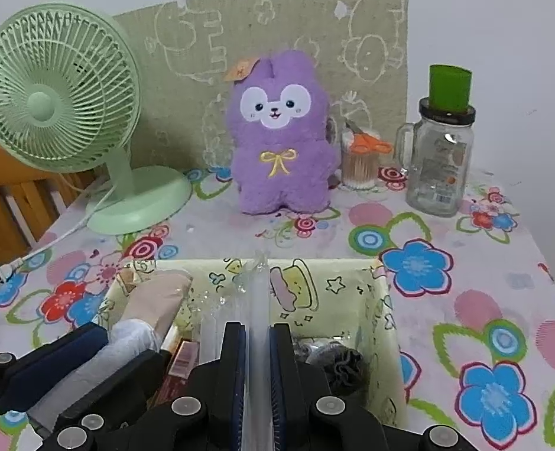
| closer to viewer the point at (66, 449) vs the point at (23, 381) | The point at (66, 449) |
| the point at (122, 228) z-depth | 47 centimeters |
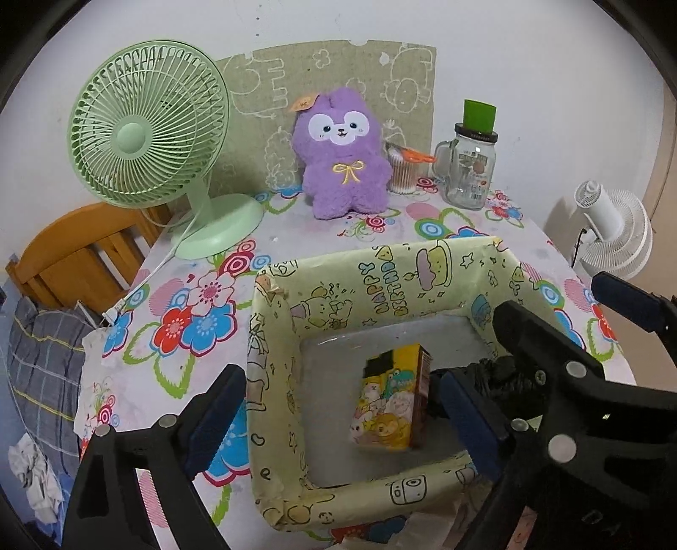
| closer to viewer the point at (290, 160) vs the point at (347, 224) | The point at (347, 224) |
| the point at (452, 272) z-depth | 20 centimeters |
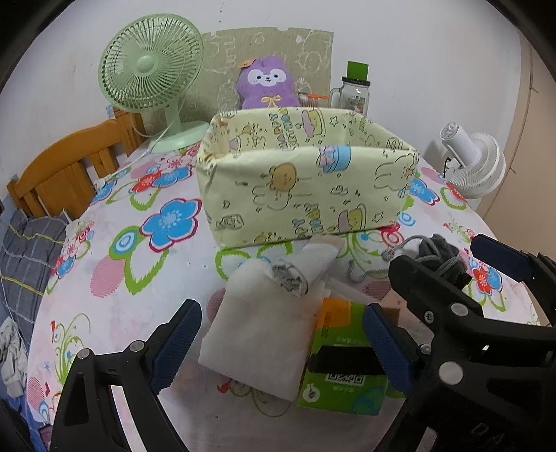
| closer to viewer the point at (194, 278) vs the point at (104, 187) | The point at (194, 278) |
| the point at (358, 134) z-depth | 25 centimeters |
